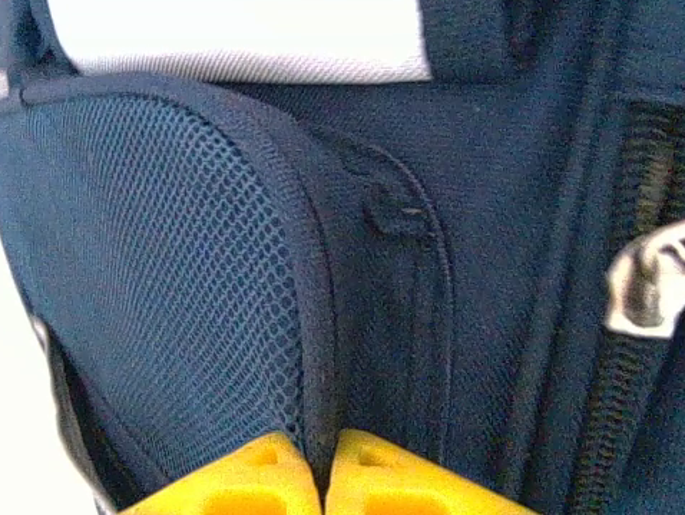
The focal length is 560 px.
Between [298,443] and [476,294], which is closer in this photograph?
[298,443]

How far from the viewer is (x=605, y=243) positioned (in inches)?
3.75

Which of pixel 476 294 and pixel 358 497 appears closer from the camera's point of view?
pixel 358 497

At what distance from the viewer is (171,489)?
7.1 centimetres

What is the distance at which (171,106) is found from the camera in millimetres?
97

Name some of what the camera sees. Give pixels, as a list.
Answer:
- mesh pocket (166, 299)

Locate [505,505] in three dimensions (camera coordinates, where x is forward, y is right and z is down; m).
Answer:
(0.068, 0.020, 0.030)

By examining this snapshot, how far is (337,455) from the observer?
8.1 centimetres

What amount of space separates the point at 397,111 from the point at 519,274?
0.04 metres

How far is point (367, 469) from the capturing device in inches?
3.01

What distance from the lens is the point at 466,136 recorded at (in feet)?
0.34

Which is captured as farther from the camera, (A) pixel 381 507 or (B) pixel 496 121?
(B) pixel 496 121

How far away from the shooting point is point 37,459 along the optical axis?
641 millimetres

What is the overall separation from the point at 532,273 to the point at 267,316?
0.05 metres

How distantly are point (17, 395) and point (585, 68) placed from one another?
0.72 meters

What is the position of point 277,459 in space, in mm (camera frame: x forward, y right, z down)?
(80, -9, 29)

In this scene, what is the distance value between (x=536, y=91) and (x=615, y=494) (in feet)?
0.24

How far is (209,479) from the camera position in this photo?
0.07 meters
